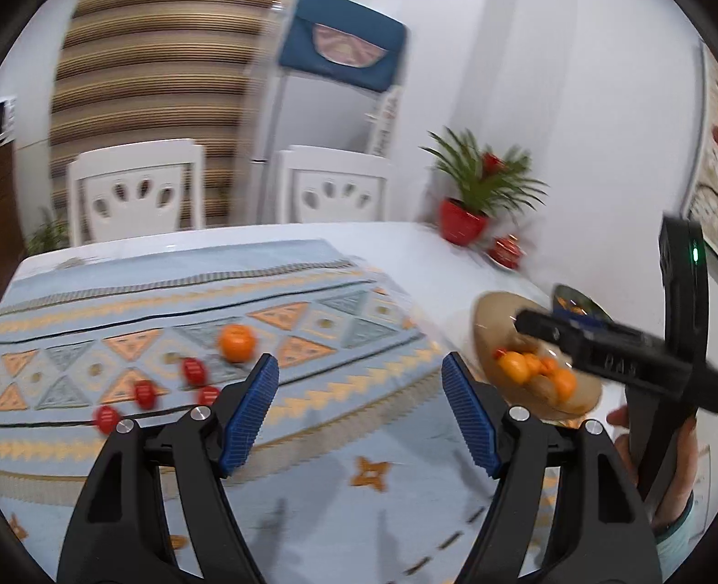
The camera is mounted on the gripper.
- does the camera sit more than 20 cm from the point at (x=507, y=332)
A: No B: Yes
- B
- What's the camera depth reading for the point at (x=432, y=88)?
A: 15 cm B: 33 cm C: 7 cm D: 69 cm
- D
- How far does the camera sit from the point at (x=307, y=424)?
A: 53 cm B: 25 cm C: 12 cm
- B
- Quick one: depth of the point at (x=270, y=291)?
A: 81 cm B: 117 cm C: 39 cm D: 56 cm
- C
- distance the point at (x=225, y=167) and the point at (x=388, y=78)
A: 109 cm B: 351 cm C: 196 cm
- A
- The point at (x=388, y=78) and the point at (x=458, y=501): which of them is farther from the lens?
A: the point at (x=458, y=501) B: the point at (x=388, y=78)
- B
- How far is the point at (x=270, y=291) from the point at (x=507, y=332)?
A: 19 cm B: 40 cm C: 86 cm D: 9 cm
- B
